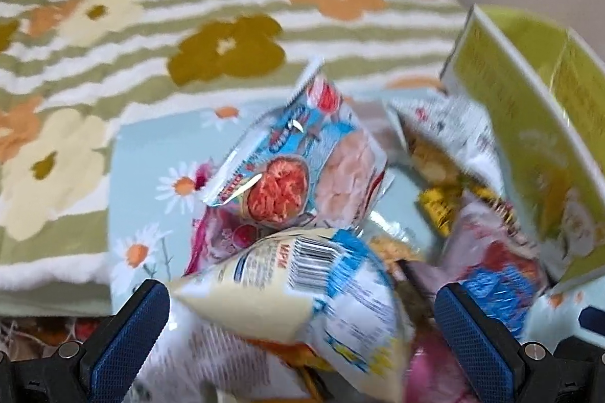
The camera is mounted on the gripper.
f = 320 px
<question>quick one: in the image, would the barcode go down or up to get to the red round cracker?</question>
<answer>Up</answer>
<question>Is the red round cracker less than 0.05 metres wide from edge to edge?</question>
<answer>Yes</answer>
